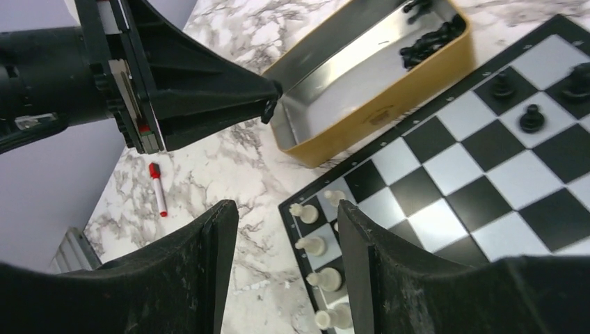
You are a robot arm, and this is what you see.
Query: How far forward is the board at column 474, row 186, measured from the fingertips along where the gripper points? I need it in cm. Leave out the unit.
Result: 5.0
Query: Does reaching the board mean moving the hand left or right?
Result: right
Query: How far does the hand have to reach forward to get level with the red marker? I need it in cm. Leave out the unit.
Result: 23.9
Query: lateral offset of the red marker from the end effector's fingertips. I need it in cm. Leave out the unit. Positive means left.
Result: 22.8
